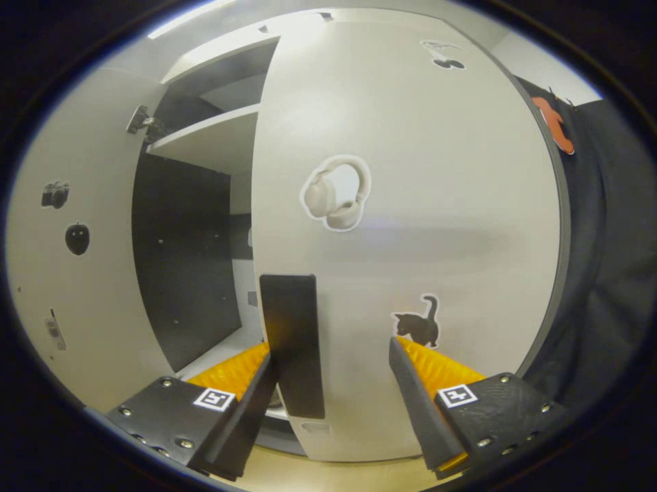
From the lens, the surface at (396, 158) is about 136 mm away.
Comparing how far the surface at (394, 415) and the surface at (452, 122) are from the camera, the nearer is the surface at (452, 122).
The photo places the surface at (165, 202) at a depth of 294 mm.
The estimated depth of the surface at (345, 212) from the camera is 146 mm.
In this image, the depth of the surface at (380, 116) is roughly 134 mm.
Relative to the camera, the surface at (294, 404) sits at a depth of 126 mm.
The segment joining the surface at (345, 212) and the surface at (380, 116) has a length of 89 mm.
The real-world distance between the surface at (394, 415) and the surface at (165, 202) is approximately 466 mm.
